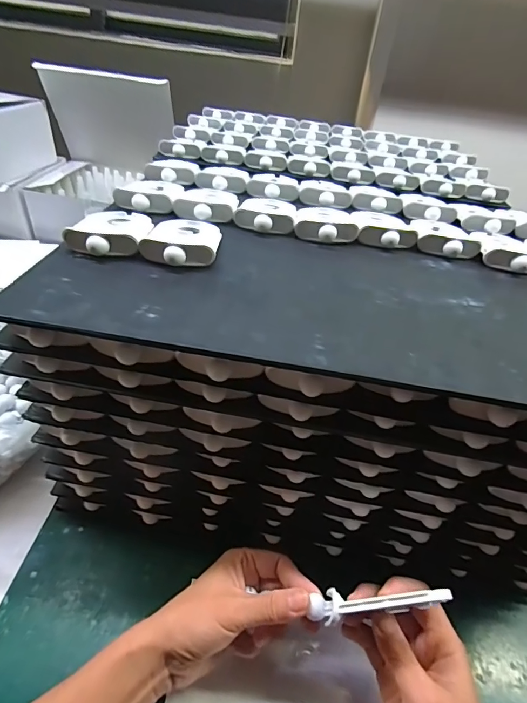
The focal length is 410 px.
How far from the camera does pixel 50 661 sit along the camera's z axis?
313mm

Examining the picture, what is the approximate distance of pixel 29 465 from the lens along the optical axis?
424 mm

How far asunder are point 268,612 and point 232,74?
167.0 cm

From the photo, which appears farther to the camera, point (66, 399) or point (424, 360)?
point (66, 399)

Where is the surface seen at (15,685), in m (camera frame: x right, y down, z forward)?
(-0.183, 0.246, 0.299)

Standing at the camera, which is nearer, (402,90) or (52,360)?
(52,360)

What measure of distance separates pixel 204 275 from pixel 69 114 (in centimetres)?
70.7

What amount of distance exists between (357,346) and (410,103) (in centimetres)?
126.7

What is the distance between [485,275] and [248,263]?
0.21 meters

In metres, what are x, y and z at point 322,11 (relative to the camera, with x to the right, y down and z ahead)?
(0.184, -1.058, 1.265)

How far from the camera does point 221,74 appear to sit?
1.47 metres

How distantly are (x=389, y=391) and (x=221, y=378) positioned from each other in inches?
4.23

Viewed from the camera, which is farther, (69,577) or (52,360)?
(69,577)

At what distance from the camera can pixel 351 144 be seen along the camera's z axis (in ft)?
2.19

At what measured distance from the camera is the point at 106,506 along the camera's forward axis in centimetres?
41.2

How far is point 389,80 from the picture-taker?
3.915 feet

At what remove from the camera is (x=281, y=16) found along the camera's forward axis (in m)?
1.33

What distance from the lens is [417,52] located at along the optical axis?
3.697 feet

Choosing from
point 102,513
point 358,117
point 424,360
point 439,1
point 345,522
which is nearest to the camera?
point 424,360

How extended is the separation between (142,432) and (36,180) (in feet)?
2.16

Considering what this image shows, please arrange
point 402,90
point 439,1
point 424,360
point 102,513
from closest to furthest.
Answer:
point 424,360, point 102,513, point 439,1, point 402,90

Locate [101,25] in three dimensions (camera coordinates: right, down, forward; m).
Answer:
(-0.516, -1.038, 1.294)

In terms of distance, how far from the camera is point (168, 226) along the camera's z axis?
0.35 m
